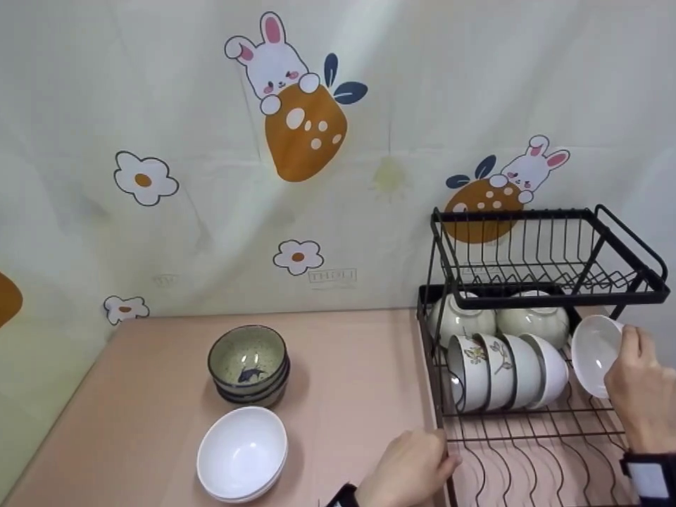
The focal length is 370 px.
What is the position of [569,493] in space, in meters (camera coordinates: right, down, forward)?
(0.310, 0.320, 0.469)

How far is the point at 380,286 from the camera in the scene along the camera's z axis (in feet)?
2.345

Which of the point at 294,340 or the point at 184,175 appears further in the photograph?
the point at 294,340

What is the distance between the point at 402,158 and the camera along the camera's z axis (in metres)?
0.533

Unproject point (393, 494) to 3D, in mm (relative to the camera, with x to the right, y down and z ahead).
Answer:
(57, 246, 374)

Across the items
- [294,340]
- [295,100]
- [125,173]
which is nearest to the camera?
[295,100]

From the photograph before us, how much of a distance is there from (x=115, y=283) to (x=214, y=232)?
240mm

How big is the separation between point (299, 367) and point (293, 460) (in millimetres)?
154

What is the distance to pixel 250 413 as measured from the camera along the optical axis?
525 mm

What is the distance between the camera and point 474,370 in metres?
0.507

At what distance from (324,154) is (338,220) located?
13.5 cm

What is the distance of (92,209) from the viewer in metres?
0.603

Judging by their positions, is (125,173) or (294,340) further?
(294,340)

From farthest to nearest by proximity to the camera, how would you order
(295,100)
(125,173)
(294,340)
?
(294,340) > (125,173) > (295,100)

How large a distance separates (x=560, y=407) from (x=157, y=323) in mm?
759

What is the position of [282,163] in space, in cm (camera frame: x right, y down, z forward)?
(-7.7, -12.7, 52.5)

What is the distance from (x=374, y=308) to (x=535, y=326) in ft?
1.004

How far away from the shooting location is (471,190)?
573 millimetres

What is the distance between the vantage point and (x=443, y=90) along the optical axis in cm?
46.5

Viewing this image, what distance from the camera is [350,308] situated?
0.760 meters

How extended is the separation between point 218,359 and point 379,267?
30.9 cm

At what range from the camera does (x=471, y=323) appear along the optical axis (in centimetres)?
61.9

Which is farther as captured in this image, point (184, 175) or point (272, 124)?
point (184, 175)
